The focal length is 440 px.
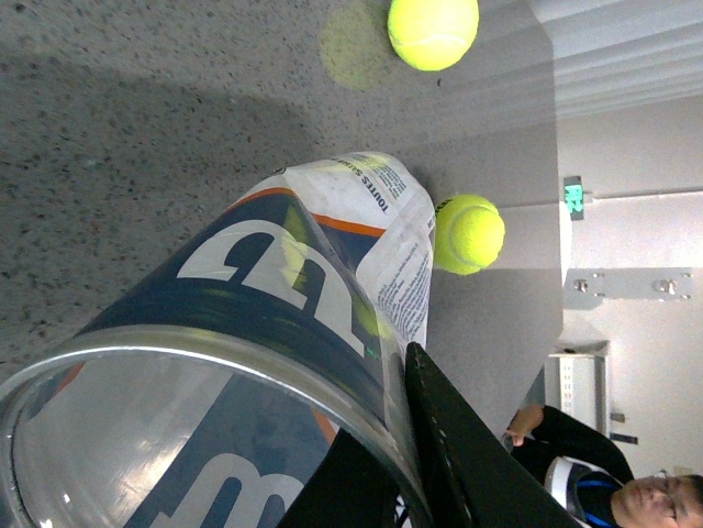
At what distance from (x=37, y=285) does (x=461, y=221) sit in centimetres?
29.1

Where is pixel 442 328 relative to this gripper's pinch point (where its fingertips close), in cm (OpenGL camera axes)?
(8.1, -3.6, -33.1)

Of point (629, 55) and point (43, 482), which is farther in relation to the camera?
point (629, 55)

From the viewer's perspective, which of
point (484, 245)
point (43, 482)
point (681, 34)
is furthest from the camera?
point (681, 34)

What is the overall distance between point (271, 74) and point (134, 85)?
0.083 metres

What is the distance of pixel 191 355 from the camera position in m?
0.061

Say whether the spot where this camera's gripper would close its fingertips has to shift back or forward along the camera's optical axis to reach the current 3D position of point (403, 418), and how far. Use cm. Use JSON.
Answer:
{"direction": "back", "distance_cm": 2.6}

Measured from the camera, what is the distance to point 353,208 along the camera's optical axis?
158mm

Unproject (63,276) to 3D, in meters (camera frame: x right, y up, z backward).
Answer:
(-0.098, -0.002, -0.147)

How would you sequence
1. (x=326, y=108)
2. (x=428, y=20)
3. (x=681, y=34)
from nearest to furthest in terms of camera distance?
(x=326, y=108) < (x=428, y=20) < (x=681, y=34)

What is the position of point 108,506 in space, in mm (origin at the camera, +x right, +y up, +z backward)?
(-55, -53, -97)

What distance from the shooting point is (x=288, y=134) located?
0.243 metres

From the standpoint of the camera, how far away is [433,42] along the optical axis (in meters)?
0.313

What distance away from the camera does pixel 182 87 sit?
0.186 m

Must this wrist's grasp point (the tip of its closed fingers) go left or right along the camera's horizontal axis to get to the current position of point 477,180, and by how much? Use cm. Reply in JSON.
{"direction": "right", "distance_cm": 14.3}

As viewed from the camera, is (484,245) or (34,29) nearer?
(34,29)

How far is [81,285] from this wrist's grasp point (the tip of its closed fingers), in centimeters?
11.6

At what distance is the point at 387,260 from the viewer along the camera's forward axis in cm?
16.4

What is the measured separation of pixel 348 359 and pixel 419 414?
0.016 m

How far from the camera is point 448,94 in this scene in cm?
45.3

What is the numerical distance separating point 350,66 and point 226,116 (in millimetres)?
127

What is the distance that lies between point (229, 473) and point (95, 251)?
0.308 ft

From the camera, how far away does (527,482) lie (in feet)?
0.202

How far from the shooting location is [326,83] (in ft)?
0.901

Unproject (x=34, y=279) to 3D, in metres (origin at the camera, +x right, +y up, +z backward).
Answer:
(-0.102, -0.003, -0.140)

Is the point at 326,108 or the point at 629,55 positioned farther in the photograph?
the point at 629,55

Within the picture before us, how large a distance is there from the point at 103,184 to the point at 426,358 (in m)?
0.135
